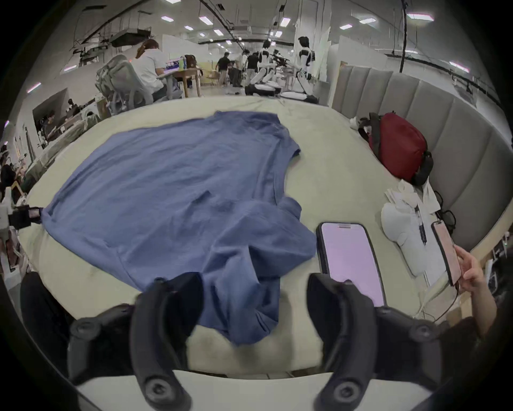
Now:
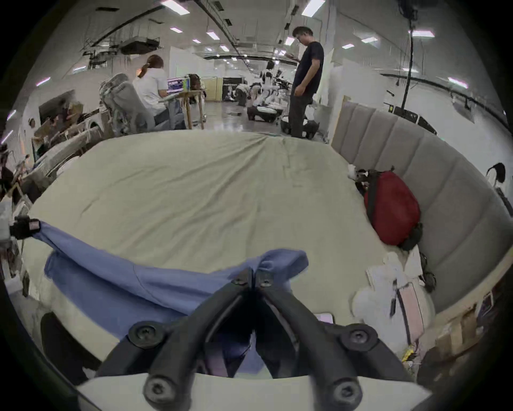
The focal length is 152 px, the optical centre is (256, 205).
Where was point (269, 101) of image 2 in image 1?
[266, 80]
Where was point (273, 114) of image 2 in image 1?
[272, 91]
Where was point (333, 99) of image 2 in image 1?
[331, 75]
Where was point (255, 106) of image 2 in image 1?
[252, 84]
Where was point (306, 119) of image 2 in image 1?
[305, 93]
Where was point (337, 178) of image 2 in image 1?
[339, 127]
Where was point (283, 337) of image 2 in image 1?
on the gripper
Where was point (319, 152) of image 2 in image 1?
[320, 110]
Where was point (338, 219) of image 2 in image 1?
[345, 151]
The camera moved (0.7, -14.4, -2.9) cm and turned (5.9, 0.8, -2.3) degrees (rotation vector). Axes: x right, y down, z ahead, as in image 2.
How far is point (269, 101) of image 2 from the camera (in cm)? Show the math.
Match in image 1: (266, 80)
Lens distortion: too large to triangulate
Depth by eye ≈ 312.1 cm
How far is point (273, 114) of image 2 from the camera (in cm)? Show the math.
Match in image 1: (272, 91)
Lens distortion: too large to triangulate
Depth by eye ≈ 312.7 cm
